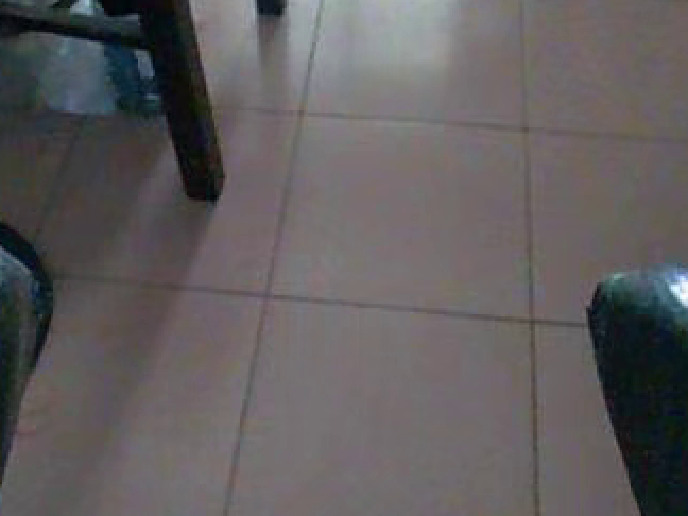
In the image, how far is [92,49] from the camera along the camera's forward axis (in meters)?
1.01

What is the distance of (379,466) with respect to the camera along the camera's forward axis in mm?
823

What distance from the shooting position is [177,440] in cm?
83.5

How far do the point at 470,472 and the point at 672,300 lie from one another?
76.2 centimetres

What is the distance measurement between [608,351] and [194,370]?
0.80 m

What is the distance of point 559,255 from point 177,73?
0.45 meters

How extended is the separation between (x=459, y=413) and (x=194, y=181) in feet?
1.27

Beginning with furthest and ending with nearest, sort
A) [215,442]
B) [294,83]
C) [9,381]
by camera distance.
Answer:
[294,83] → [215,442] → [9,381]

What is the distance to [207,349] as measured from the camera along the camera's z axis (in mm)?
888

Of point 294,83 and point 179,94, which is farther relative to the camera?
point 294,83

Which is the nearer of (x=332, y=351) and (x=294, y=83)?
(x=332, y=351)

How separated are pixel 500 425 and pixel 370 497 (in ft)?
0.47

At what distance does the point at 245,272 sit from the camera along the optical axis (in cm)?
94.0

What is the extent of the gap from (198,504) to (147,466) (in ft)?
0.21

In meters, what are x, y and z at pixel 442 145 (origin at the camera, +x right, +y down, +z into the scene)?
(0.116, -0.134, 1.047)

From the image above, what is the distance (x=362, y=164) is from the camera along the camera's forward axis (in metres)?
1.03

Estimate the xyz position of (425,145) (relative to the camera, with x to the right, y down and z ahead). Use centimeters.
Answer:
(9.6, -13.5, 104.7)

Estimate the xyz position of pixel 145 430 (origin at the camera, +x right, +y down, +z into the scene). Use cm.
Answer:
(-19.6, 16.9, 84.0)

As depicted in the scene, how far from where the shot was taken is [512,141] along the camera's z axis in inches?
41.35

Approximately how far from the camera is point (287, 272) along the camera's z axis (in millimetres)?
940

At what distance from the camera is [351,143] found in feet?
3.45

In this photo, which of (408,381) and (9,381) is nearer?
(9,381)

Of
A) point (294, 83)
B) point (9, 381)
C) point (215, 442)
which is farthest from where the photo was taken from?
point (294, 83)
